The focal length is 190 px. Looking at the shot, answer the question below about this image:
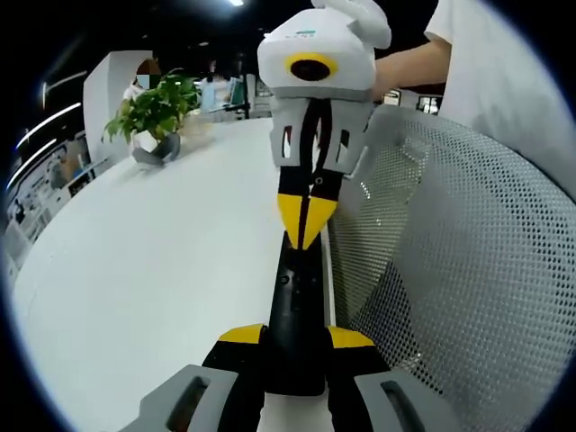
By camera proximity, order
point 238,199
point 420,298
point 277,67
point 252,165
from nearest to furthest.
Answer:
point 277,67
point 420,298
point 238,199
point 252,165

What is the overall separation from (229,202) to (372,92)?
8.99 inches

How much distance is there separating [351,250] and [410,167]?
108 mm

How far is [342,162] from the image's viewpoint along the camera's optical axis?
0.421 ft

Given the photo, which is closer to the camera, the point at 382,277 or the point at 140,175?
the point at 382,277

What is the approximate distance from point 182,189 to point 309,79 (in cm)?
30.7

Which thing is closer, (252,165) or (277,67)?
(277,67)

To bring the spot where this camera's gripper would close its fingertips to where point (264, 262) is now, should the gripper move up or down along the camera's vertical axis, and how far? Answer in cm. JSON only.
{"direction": "up", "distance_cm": 2.1}

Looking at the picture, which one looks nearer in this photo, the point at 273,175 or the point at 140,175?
the point at 273,175

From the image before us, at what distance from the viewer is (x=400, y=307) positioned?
0.128m

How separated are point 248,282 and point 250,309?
2.7 cm

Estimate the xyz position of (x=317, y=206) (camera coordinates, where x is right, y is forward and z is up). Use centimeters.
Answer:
(1.4, 13.9, 1.8)

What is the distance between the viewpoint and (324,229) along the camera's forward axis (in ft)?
0.697

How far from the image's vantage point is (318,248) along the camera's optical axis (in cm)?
16.2

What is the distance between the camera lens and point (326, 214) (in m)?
0.139

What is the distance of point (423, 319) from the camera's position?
0.109 metres

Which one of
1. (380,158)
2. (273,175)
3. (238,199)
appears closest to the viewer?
(380,158)

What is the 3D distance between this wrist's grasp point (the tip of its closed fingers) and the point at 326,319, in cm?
2.9

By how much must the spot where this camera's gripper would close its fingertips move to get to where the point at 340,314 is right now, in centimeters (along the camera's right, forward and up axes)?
(3.8, 2.1, -1.9)

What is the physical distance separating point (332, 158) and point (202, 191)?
247 mm

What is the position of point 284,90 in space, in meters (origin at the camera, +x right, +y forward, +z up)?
(-0.009, 0.107, 0.099)

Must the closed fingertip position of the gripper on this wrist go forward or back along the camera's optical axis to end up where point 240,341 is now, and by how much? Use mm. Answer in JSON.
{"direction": "back", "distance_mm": 42}

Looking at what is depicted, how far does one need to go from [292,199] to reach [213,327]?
116 mm

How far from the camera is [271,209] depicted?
245 millimetres

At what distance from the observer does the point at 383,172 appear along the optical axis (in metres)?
0.195

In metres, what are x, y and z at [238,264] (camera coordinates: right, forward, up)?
(-0.057, 0.172, -0.031)

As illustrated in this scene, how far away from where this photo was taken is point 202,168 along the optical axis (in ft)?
1.241
